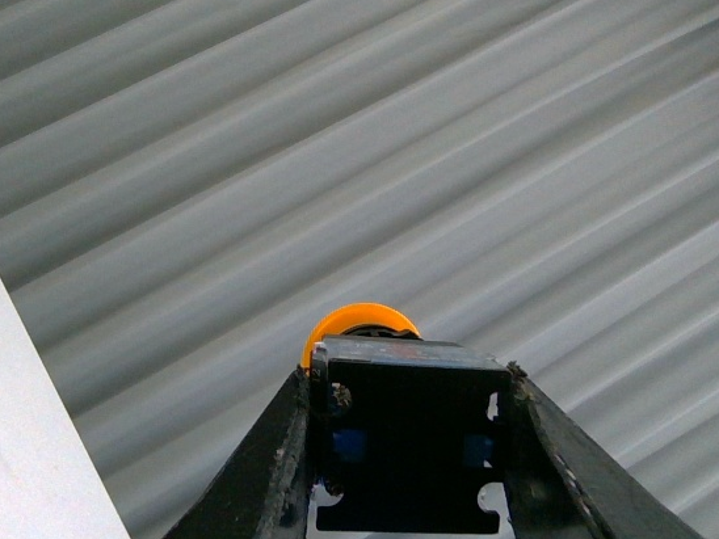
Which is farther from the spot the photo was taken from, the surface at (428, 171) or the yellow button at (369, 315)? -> the surface at (428, 171)
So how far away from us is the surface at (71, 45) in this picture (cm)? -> roughly 112.7 cm
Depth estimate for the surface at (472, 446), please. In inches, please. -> roughly 3.6 in
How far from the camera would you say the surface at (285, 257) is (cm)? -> roughly 99.7 cm
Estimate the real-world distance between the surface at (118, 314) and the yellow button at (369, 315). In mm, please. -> roughly 953 mm
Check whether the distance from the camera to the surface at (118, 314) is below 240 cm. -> yep
